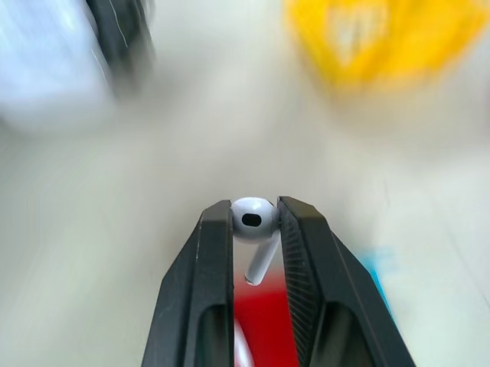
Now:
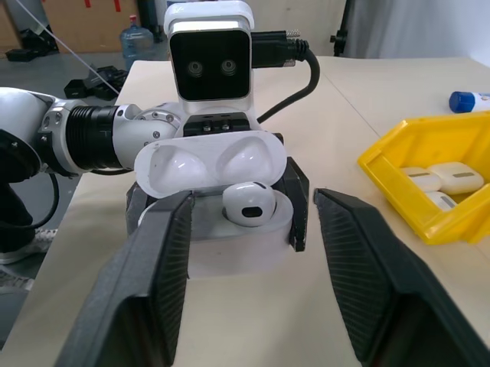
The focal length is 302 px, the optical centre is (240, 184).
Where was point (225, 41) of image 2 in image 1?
out of view
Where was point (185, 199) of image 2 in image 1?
on the gripper
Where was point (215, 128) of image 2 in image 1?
out of view
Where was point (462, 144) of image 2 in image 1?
out of view
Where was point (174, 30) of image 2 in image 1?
out of view
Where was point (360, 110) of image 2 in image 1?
out of view
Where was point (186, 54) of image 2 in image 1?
out of view
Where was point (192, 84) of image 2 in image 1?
out of view
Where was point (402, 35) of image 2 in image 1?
out of view
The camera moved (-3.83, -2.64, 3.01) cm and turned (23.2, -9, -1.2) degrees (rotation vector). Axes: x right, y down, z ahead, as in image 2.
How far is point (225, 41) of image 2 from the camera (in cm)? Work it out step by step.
In image 1: out of view, so can't triangulate
Depth: about 15.3 cm
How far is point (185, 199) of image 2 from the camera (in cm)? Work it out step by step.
In image 1: it moves with the camera, so can't triangulate
Depth: about 10.0 cm
